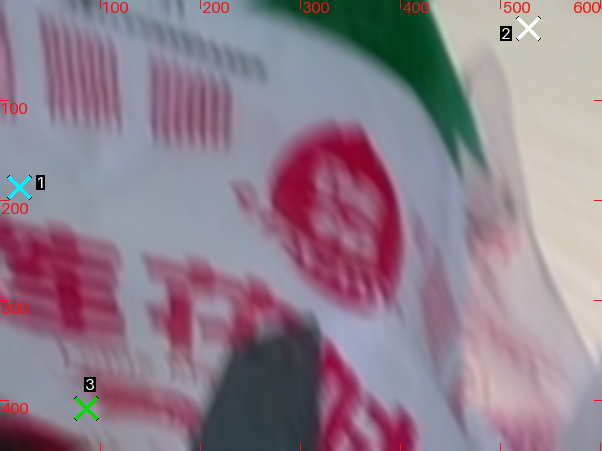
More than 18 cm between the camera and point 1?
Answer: nope
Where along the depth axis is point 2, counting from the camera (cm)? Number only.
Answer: 44.8
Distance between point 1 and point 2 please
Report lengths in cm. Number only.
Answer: 35.5
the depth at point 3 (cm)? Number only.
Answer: 16.7
